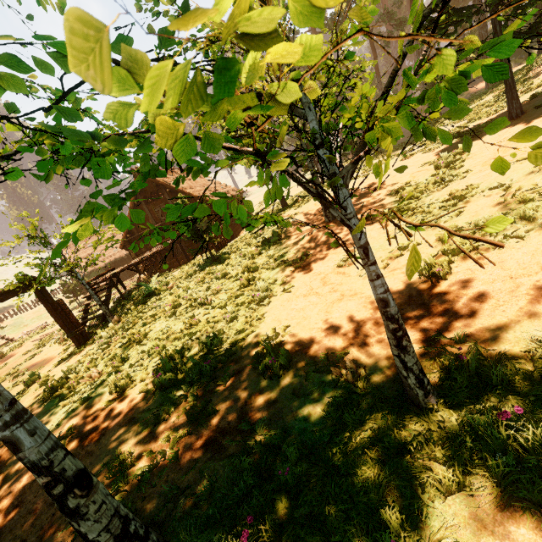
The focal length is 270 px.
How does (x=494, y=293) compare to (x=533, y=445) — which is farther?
(x=494, y=293)

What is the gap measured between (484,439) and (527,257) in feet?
10.3

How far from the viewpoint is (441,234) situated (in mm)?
5969

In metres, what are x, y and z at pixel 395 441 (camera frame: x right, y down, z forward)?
(1.26, 1.73, 2.74)

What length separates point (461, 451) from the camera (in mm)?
2395

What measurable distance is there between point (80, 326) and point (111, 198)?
12.6 metres

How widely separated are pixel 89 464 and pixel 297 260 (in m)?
7.18

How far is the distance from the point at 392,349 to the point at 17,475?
7246mm

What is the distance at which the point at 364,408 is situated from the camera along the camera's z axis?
11.1 ft

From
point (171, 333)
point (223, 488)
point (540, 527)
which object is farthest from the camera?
point (171, 333)

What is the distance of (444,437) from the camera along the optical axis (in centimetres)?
257

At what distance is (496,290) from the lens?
4.00 meters

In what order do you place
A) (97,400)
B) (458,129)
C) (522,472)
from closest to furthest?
(522,472) < (97,400) < (458,129)

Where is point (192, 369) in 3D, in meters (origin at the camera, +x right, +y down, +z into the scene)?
(-1.64, 2.07, 5.69)

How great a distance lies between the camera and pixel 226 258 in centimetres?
1354

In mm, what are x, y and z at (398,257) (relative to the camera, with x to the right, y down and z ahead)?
(3020, -331, 6422)

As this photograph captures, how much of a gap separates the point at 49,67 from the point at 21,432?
8.85 feet

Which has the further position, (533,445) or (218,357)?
(218,357)

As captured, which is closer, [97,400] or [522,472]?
[522,472]

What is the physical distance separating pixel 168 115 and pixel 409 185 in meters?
9.39

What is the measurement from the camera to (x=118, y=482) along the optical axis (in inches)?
152

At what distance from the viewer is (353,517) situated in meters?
2.30

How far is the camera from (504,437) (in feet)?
7.50
